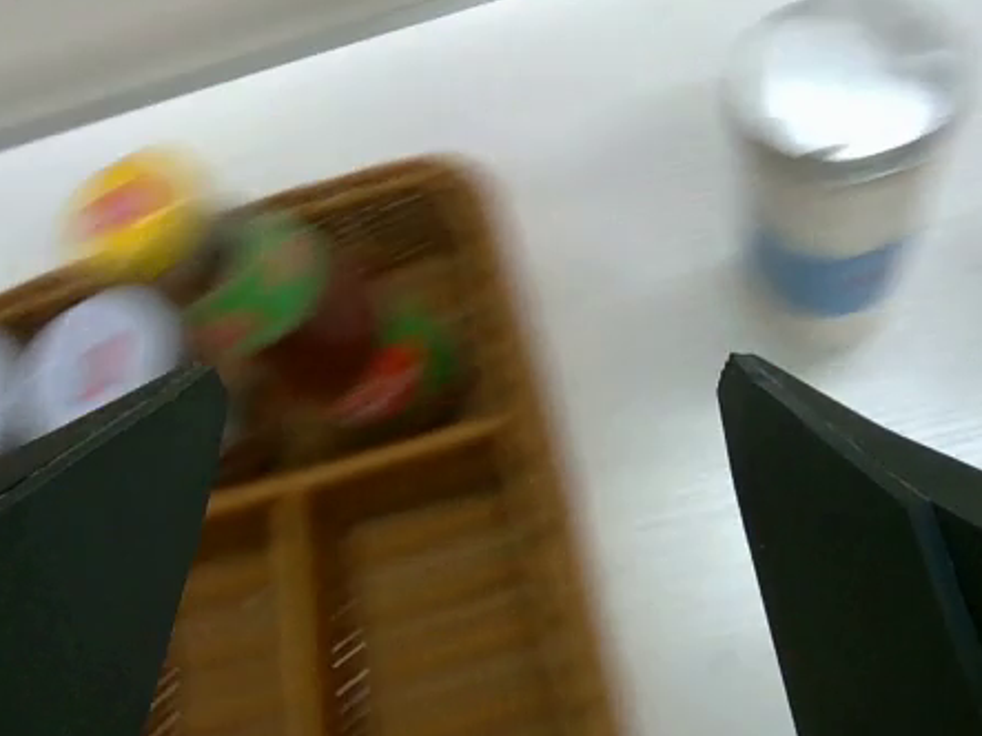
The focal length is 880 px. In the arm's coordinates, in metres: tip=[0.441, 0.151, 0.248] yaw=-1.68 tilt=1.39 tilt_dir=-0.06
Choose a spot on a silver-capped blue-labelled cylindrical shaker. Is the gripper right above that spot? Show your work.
Silver-capped blue-labelled cylindrical shaker: pixel (845, 83)
Spot straight below the gripper: (649, 588)
Gap right in the image: about 0.086 m
Gap up in the image: about 0.106 m
Image right, in the arm's axes = (cos(yaw), sin(yaw)) = (cos(-1.68), sin(-1.68)) = (-0.109, -0.994)
Image up, in the arm's axes = (-sin(yaw), cos(yaw)) = (0.994, -0.109)
Move = gap right * image right + gap up * image up = 0.086 * (-0.109, -0.994) + 0.106 * (0.994, -0.109) = (0.096, -0.097) m
Goal = tip + move = (0.441, 0.151) + (0.096, -0.097) = (0.537, 0.054) m
Distance to move = sqrt(0.096^2 + (-0.097)^2) = 0.136 m
Lined up (within 0.02 m)? 0.136 >= 0.02, so no
